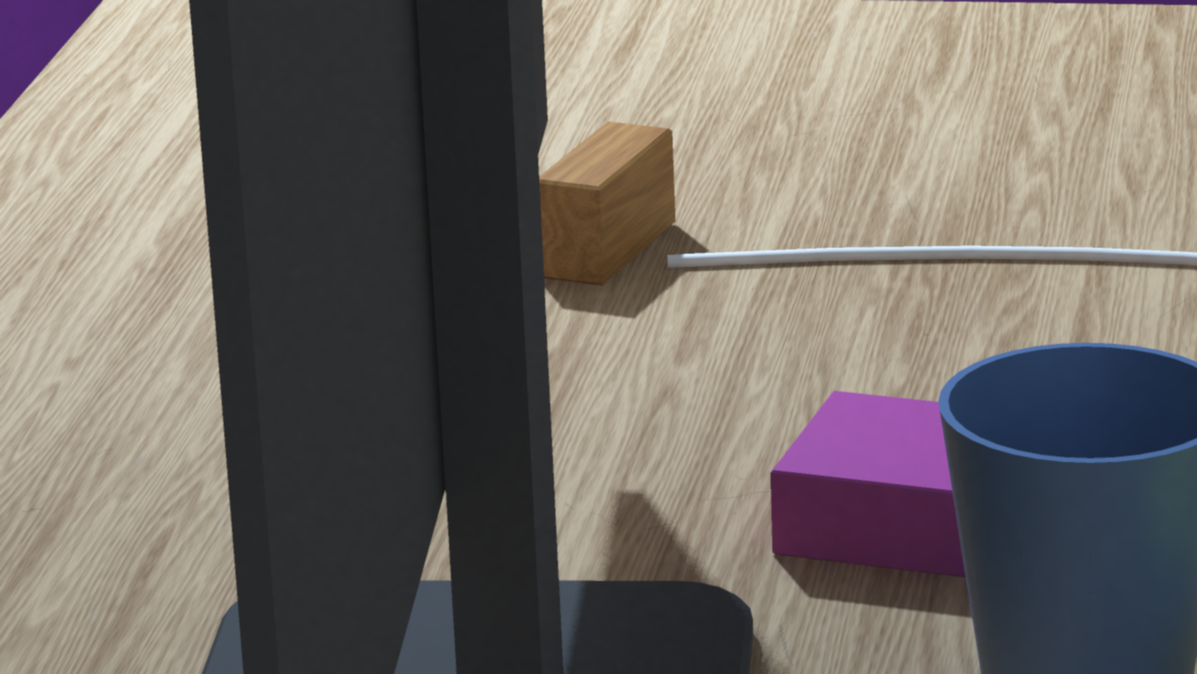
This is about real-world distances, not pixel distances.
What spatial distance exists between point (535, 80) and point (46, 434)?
22.0 cm

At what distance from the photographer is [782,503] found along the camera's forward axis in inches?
55.72

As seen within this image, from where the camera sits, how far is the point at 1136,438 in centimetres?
132.3

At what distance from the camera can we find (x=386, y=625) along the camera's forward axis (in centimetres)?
112.3

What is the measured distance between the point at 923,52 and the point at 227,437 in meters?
0.99

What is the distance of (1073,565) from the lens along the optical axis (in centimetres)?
126.0

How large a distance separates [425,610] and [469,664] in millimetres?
124

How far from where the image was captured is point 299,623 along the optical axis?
3.229ft

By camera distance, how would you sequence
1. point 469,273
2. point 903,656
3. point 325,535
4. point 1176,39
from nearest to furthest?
1. point 325,535
2. point 469,273
3. point 903,656
4. point 1176,39

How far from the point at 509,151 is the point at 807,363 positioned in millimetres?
400

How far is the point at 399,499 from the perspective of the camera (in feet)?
3.77

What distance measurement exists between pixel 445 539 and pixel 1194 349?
0.990ft

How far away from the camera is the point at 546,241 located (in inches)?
64.97

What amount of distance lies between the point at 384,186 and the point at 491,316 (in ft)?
0.32

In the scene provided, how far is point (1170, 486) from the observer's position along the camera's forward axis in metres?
1.25

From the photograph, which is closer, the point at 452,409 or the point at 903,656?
the point at 452,409

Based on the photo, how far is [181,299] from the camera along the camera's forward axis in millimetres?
1653

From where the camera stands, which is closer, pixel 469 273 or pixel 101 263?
pixel 469 273

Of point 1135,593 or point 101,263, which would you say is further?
point 101,263

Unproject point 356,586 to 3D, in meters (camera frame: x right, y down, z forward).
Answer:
(-0.060, 0.062, 1.071)

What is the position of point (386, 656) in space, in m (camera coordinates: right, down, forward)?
(-0.055, 0.083, 1.121)

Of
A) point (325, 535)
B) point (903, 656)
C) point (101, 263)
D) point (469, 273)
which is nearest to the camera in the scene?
point (325, 535)

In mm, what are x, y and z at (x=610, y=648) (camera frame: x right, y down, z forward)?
(4, 97, 1344)
